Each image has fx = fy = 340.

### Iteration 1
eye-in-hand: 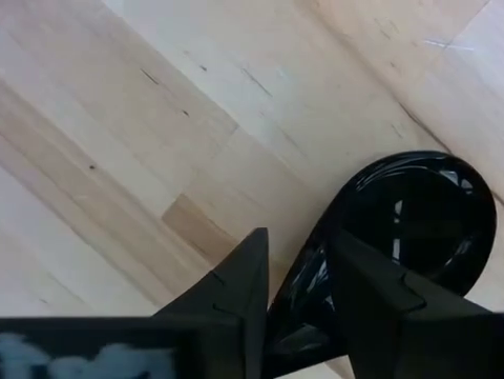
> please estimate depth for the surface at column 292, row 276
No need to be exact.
0.10 m
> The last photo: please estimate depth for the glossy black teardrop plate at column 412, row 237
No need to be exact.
0.10 m
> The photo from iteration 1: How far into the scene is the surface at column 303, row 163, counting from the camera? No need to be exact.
0.11 m

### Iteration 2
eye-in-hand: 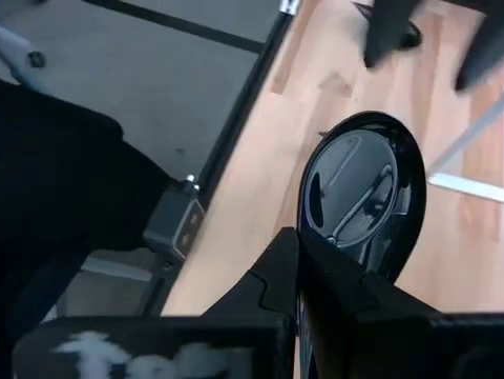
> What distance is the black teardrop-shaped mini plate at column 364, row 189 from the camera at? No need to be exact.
0.13 m

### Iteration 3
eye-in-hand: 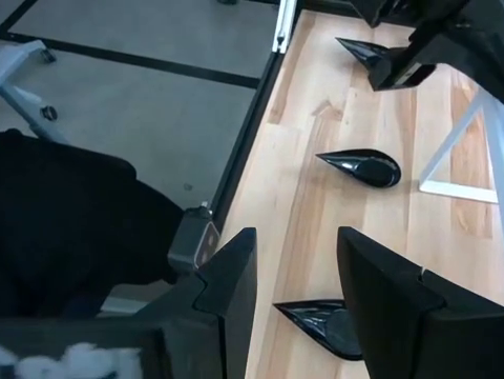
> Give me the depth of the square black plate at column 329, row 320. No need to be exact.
0.29 m

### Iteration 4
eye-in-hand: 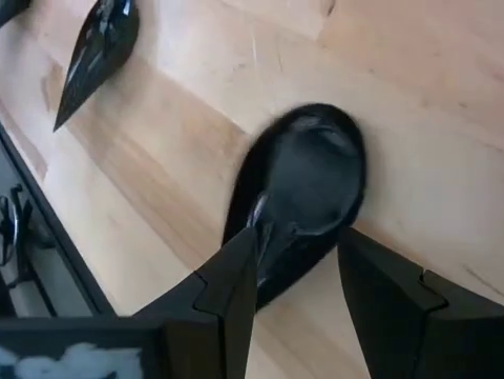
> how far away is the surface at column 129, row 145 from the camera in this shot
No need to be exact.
0.21 m
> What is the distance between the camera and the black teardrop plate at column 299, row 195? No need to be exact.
0.12 m
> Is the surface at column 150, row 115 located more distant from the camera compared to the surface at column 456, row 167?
yes
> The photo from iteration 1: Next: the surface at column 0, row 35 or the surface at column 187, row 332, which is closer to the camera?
the surface at column 187, row 332

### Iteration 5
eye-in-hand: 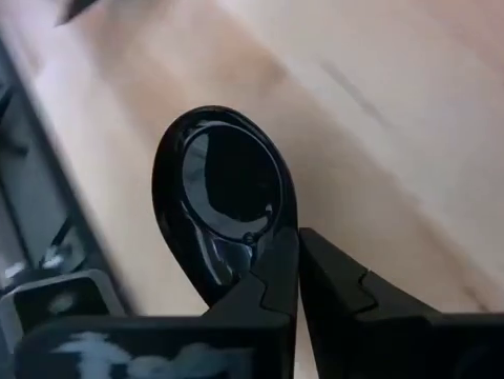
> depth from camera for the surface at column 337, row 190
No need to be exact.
0.12 m
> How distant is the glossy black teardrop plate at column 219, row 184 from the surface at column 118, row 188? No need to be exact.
0.10 m
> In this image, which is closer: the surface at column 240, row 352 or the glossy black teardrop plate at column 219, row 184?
the surface at column 240, row 352

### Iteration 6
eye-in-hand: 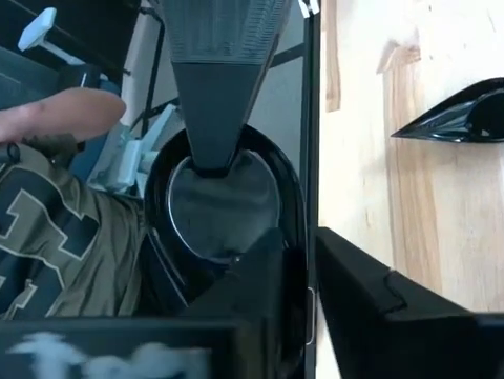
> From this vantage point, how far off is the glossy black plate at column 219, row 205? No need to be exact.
0.13 m
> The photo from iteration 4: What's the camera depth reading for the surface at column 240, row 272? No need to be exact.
0.08 m
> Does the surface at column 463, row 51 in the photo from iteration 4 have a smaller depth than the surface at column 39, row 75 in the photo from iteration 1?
yes
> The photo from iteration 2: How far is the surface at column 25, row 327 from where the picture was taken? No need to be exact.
0.60 m
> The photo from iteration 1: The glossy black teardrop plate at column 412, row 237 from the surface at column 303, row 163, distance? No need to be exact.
0.04 m
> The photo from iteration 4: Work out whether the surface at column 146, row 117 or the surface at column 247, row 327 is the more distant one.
the surface at column 146, row 117
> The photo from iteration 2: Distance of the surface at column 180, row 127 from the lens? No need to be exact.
1.30 m
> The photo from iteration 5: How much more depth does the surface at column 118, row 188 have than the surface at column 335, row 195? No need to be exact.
0.07 m
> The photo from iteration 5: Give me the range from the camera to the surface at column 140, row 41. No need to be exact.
0.19 m
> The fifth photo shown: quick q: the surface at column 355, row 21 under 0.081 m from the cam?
no
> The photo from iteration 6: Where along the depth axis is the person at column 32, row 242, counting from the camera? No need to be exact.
0.64 m
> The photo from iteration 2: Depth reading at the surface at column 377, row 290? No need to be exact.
0.07 m
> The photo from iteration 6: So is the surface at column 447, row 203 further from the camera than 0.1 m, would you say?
yes
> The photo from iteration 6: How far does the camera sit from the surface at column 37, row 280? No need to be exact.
0.62 m
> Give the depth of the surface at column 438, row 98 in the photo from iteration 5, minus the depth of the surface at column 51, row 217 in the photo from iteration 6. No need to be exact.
-0.57 m
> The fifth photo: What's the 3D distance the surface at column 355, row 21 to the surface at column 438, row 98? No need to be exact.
0.04 m
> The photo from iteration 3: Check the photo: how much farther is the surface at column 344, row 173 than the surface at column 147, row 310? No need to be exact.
0.32 m
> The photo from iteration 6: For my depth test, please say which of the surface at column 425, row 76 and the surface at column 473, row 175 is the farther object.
the surface at column 425, row 76
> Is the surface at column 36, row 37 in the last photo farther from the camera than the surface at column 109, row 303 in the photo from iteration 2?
yes
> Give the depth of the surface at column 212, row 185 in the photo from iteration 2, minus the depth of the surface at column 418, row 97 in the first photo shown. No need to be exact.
0.23 m
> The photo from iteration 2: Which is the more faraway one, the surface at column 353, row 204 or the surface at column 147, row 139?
the surface at column 147, row 139
